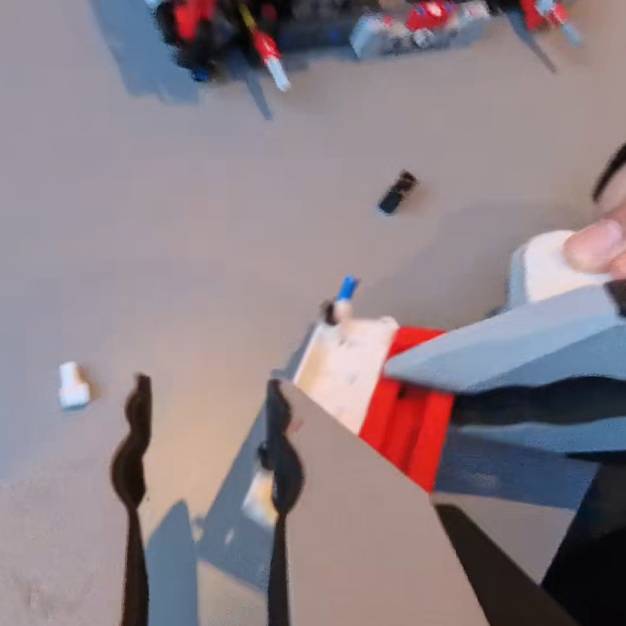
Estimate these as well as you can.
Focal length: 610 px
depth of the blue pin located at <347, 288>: 239 millimetres
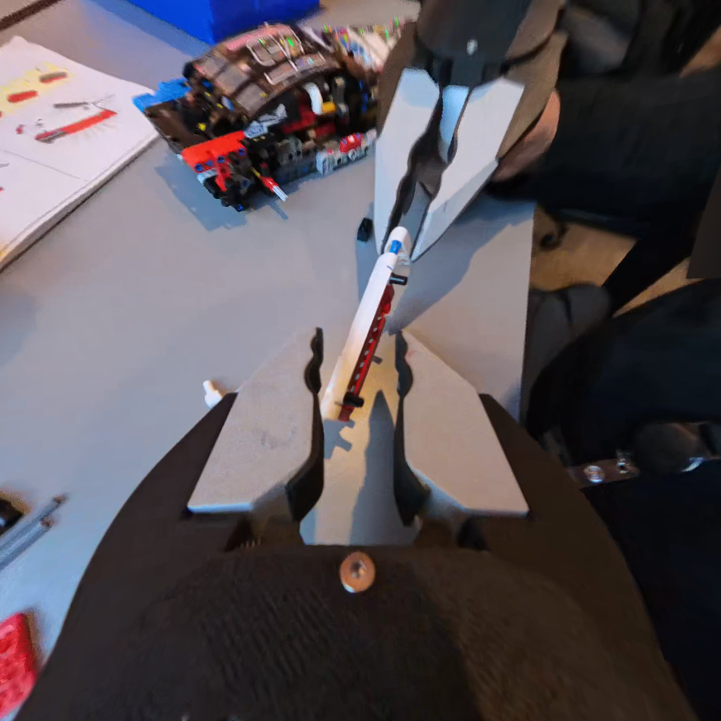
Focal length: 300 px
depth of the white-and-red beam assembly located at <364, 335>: 148 millimetres
